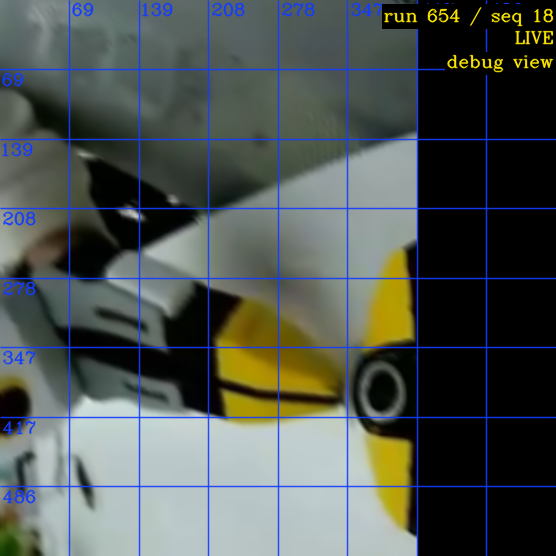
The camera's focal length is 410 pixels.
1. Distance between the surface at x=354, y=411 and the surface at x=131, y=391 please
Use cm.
10.7 cm
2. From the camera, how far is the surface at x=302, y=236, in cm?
19.8 cm
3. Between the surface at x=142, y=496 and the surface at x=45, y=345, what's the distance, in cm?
25.5 cm
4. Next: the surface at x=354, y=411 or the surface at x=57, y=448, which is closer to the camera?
the surface at x=354, y=411
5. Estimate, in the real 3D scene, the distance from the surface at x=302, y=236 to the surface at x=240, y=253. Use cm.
5.6 cm
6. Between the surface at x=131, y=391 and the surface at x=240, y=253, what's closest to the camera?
the surface at x=131, y=391
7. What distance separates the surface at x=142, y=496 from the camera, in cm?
35.2 cm
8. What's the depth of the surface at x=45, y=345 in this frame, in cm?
17.2 cm
